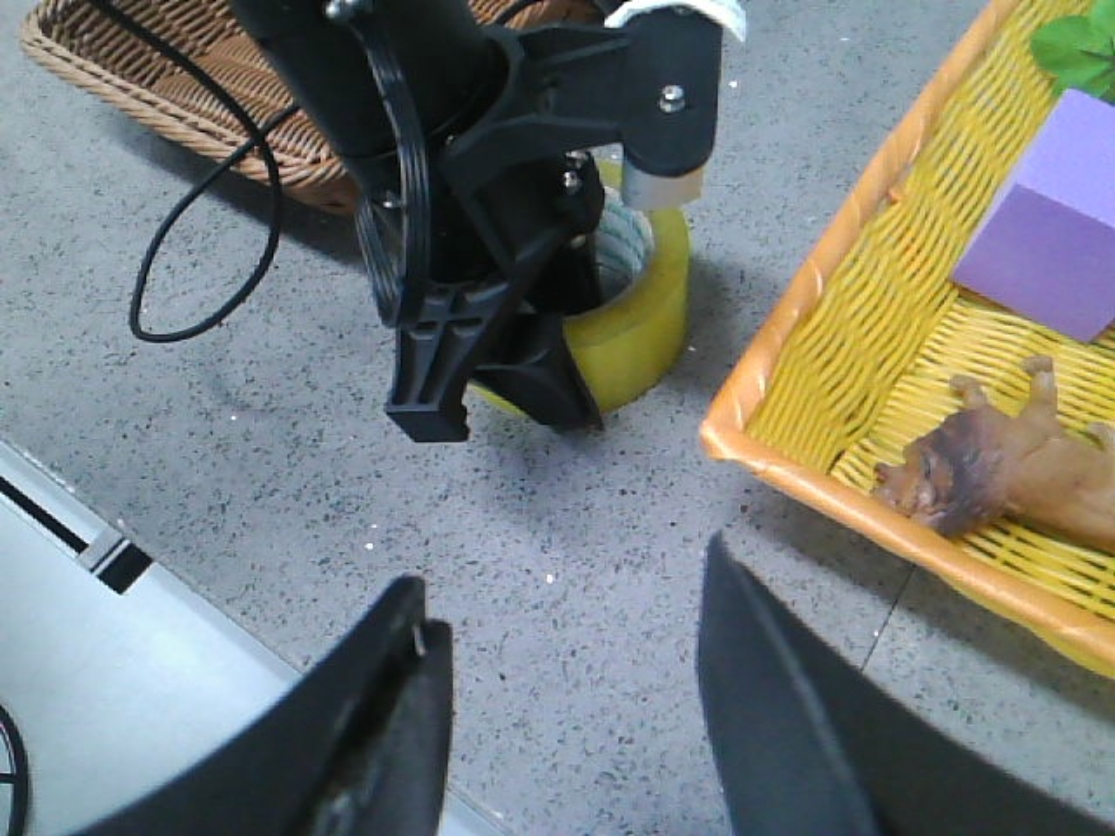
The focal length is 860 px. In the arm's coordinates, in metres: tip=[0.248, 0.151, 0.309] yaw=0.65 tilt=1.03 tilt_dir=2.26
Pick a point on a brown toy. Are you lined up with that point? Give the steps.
Brown toy: pixel (1009, 462)
Spot straight below the gripper: below the image
Gap right in the image ≈ 0.136 m
Gap up in the image ≈ 0.113 m
Image right, in the arm's axes = (cos(yaw), sin(yaw)) = (cos(0.65), sin(0.65)) = (0.796, 0.605)
Image up, in the arm's axes = (-sin(yaw), cos(yaw)) = (-0.605, 0.796)
Move = gap right × image right + gap up × image up = 0.136 × (0.796, 0.605) + 0.113 × (-0.605, 0.796) = (0.040, 0.172) m
New position = tip + move = (0.248, 0.151) + (0.040, 0.172) = (0.288, 0.323) m
Length of the move = √(0.040² + 0.172²) = 0.177 m
Lined up (within 0.02 m)? 0.177 ≥ 0.02, so no
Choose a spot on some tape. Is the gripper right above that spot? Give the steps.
Tape: pixel (641, 333)
Spot straight below the gripper: below the image
Gap right in the image ≈ 0.020 m
Gap up in the image ≈ 0.180 m
Image right, in the arm's axes = (cos(yaw), sin(yaw)) = (cos(0.65), sin(0.65)) = (0.796, 0.605)
Image up, in the arm's axes = (-sin(yaw), cos(yaw)) = (-0.605, 0.796)
Move = gap right × image right + gap up × image up = 0.020 × (0.796, 0.605) + 0.180 × (-0.605, 0.796) = (-0.093, 0.155) m
New position = tip + move = (0.248, 0.151) + (-0.093, 0.155) = (0.155, 0.306) m
Length of the move = √((-0.093)² + 0.155²) = 0.181 m
Lined up (within 0.02 m)? 0.181 ≥ 0.02, so no
